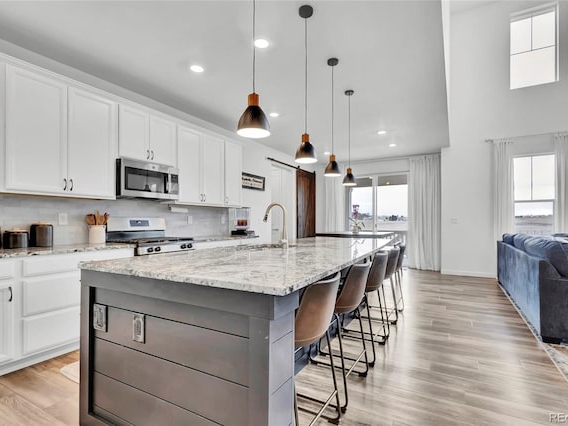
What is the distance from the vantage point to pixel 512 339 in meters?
2.77

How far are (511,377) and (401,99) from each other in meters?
3.02

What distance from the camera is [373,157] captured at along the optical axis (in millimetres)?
7032

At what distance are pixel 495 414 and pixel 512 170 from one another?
5.33m

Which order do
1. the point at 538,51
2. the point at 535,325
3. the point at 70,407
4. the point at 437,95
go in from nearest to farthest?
the point at 70,407
the point at 535,325
the point at 437,95
the point at 538,51

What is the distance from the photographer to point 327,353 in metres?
2.45

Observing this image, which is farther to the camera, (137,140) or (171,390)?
(137,140)

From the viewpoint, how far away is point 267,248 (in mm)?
2506

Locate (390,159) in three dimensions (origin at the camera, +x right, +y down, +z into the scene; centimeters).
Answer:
(255, -128, 708)

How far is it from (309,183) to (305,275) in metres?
6.58

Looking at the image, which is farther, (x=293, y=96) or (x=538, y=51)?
(x=538, y=51)

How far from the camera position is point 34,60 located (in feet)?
9.21

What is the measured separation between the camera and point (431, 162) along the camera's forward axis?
6524 mm

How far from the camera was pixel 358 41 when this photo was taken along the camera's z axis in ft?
8.03

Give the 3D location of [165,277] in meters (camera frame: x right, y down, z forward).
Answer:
(-0.46, 0.25, 1.19)

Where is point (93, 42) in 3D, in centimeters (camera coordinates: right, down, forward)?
(-158, -142, 255)

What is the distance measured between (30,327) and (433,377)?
299cm

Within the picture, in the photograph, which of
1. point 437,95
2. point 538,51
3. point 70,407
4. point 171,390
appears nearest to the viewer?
point 171,390

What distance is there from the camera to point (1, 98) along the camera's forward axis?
2.34m

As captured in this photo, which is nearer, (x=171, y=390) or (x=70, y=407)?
(x=171, y=390)

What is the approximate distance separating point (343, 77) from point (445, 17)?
981 mm

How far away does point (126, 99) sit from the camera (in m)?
3.34

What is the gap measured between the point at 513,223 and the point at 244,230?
16.4 ft
